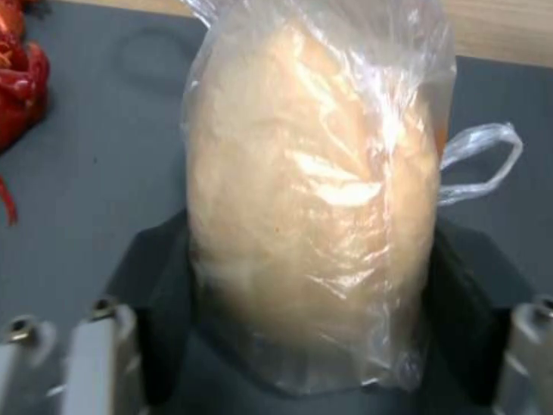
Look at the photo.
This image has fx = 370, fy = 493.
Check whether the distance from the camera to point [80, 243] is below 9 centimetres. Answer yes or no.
no

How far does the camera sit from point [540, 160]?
14 centimetres

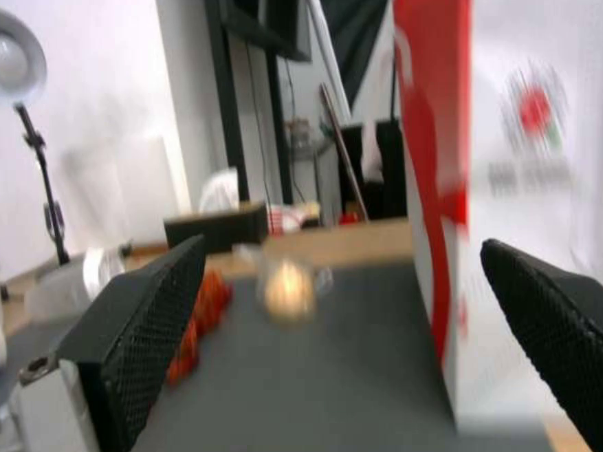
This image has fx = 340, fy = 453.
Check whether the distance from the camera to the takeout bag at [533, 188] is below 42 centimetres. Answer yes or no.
yes

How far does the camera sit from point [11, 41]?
65 centimetres

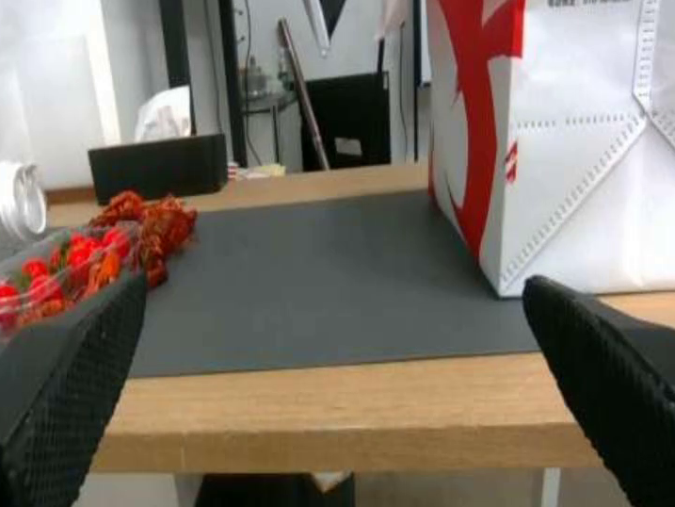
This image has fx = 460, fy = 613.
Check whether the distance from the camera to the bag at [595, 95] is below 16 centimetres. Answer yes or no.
no

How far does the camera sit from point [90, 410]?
9 centimetres

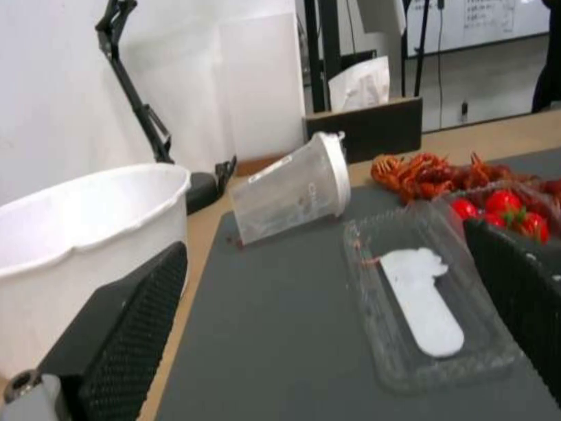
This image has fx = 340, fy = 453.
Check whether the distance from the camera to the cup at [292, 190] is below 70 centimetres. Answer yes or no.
yes

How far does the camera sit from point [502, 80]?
267 centimetres

